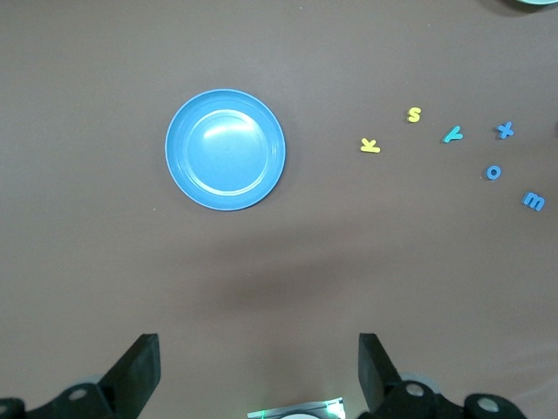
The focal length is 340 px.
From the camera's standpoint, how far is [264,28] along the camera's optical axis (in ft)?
1.798

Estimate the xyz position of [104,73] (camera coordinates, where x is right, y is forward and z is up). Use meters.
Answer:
(-0.292, 0.550, 0.229)

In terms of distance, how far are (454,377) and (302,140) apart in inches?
22.09

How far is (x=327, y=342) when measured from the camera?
2.131 feet

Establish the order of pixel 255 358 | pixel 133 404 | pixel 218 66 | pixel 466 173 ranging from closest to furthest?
pixel 133 404 → pixel 218 66 → pixel 466 173 → pixel 255 358

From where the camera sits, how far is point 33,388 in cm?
64.2

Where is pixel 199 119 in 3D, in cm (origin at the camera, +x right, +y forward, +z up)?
(-13.7, 56.1, 15.6)

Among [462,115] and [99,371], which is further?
[99,371]

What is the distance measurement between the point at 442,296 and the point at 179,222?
0.512 metres

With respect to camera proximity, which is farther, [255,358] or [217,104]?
[255,358]

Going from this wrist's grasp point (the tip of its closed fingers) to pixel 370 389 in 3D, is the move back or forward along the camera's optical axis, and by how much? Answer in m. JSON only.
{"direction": "back", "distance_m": 0.033}

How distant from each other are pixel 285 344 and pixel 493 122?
21.78 inches

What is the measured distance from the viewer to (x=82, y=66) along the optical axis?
0.547 metres

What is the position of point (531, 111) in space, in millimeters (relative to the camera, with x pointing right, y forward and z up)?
(439, 589, 179)

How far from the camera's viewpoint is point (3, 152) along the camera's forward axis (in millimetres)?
566

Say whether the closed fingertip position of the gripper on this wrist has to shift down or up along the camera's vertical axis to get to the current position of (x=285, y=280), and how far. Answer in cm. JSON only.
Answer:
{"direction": "down", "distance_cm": 6.2}

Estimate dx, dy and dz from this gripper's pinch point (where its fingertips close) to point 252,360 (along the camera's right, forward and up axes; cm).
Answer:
(-4.6, 48.6, -22.1)

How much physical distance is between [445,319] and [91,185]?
700mm

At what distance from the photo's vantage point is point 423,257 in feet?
2.061

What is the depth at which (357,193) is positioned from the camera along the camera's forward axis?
1.976ft

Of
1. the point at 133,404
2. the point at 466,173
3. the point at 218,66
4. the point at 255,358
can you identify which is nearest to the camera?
the point at 133,404

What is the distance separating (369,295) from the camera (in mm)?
636

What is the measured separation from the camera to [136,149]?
1.882ft

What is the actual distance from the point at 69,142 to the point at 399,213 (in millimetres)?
587

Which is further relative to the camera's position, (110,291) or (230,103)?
(110,291)

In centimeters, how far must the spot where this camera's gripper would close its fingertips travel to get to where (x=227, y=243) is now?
45.3

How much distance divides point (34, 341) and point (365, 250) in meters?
0.640
